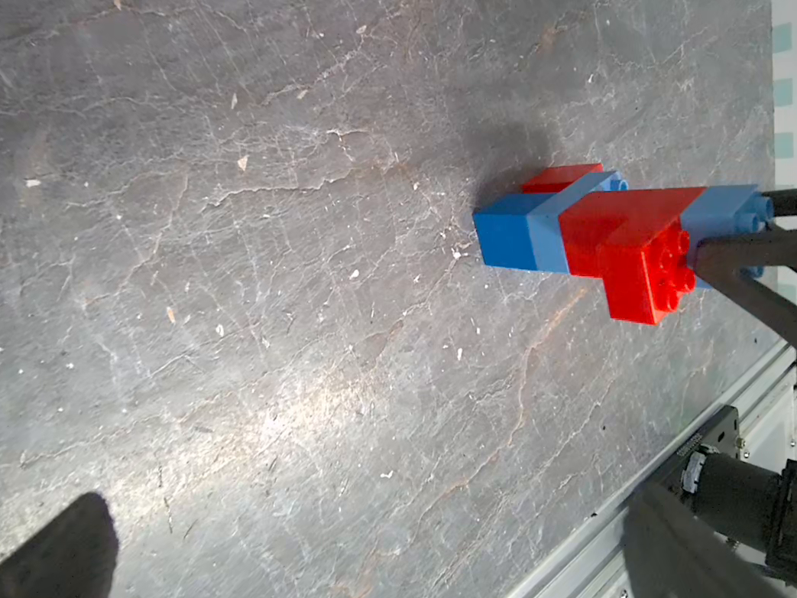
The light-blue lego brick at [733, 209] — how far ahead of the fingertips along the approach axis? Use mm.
Approx. 133 millimetres.
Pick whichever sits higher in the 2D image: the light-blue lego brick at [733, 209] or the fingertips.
The light-blue lego brick at [733, 209] is higher in the 2D image.
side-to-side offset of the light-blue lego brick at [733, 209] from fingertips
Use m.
Roughly 0.154 metres to the right for the light-blue lego brick at [733, 209].
